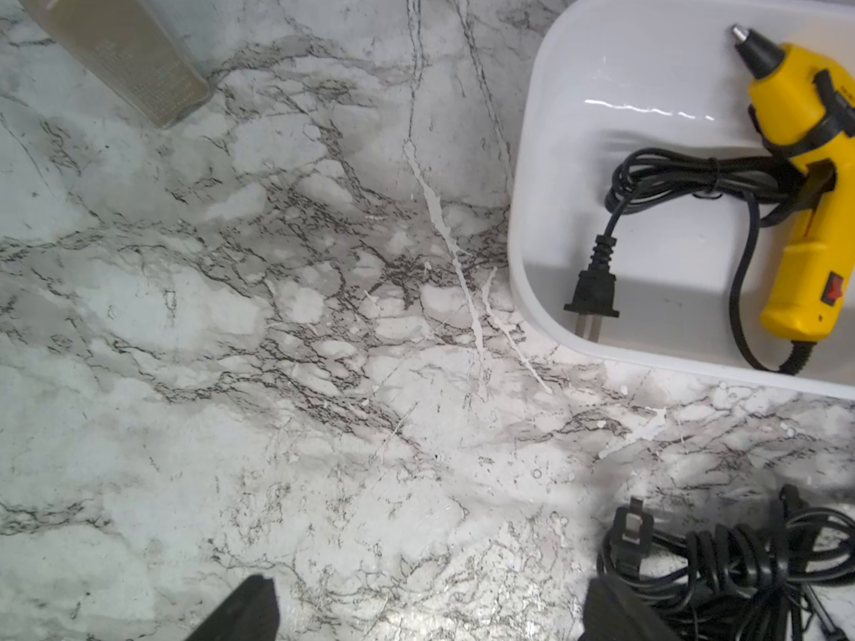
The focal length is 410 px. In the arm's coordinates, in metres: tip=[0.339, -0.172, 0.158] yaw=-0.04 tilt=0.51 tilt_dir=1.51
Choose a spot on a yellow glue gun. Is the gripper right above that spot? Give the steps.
Yellow glue gun: at (820, 121)
Where the gripper would land: (419, 461)
Error right in the image: about 0.195 m
Error up in the image: about 0.162 m
Image right, in the arm's axes = (cos(yaw), sin(yaw)) = (cos(-0.04), sin(-0.04)) = (0.999, -0.040)
Image up, in the arm's axes = (-sin(yaw), cos(yaw)) = (0.040, 0.999)
Move = error right * image right + error up * image up = 0.195 * (0.999, -0.040) + 0.162 * (0.040, 0.999) = (0.201, 0.154) m
New position = tip + move = (0.339, -0.172) + (0.201, 0.154) = (0.540, -0.018) m
Distance to move = sqrt(0.201^2 + 0.154^2) = 0.253 m
Lined up (within 0.02 m)? 0.253 >= 0.02, so no
